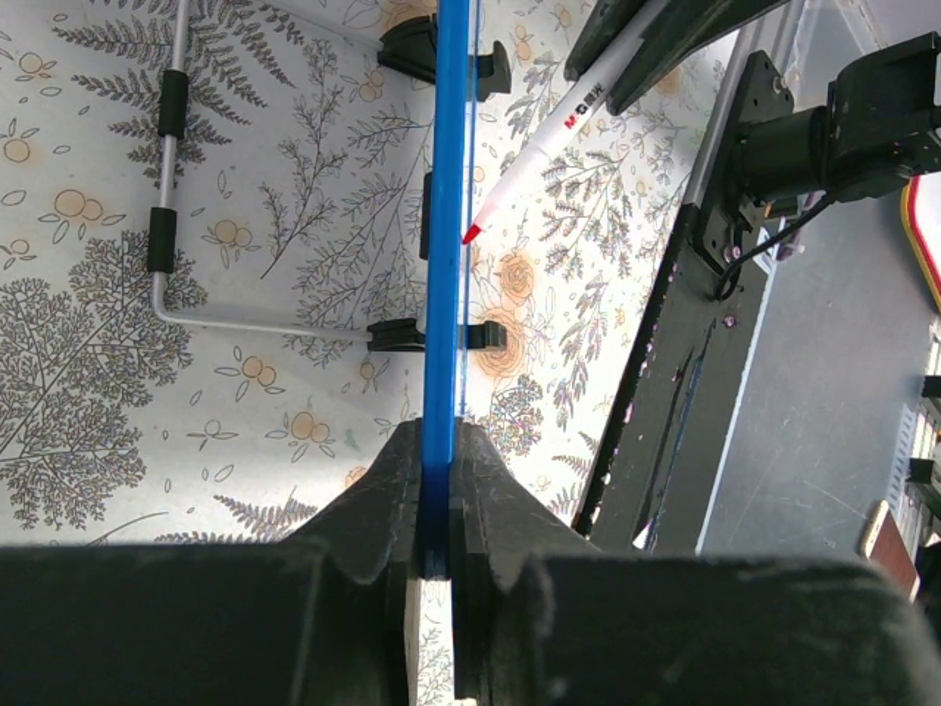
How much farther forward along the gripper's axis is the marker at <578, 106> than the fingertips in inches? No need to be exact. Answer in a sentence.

I'd say 4in.

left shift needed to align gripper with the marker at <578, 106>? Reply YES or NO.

NO

